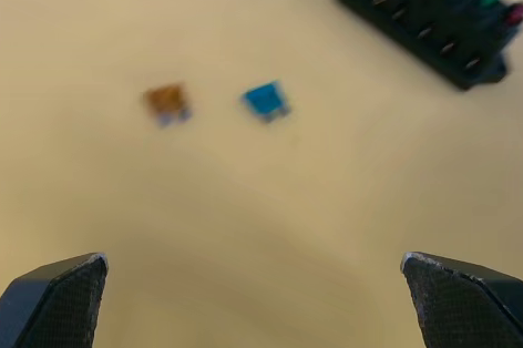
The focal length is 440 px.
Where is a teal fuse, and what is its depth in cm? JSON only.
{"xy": [265, 99], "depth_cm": 21.2}
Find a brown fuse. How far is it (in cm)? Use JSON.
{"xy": [166, 104], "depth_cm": 20.5}
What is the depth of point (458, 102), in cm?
23.4
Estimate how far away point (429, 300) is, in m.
0.092
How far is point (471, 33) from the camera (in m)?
0.222
